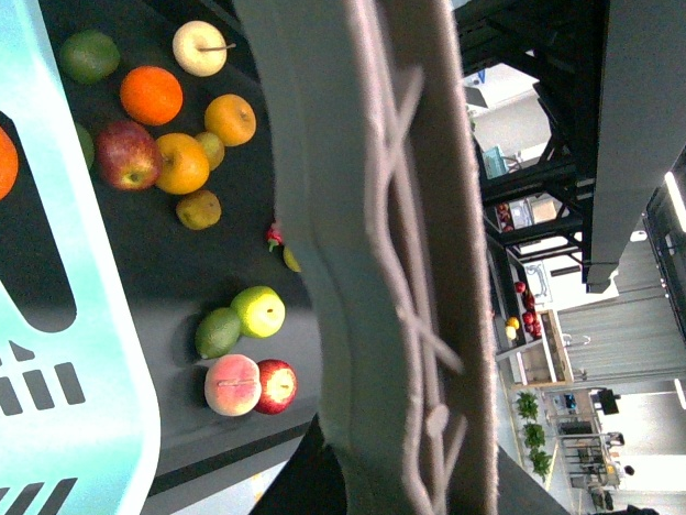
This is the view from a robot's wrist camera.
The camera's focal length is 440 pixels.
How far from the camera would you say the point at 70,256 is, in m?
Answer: about 0.197 meters
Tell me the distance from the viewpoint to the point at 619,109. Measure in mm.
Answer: about 453 millimeters
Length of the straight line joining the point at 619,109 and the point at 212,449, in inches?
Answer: about 24.6 inches
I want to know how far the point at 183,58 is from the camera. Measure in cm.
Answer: about 66.6 centimeters
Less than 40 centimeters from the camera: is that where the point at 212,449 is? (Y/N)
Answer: N
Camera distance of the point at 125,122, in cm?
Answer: about 52.0 centimeters
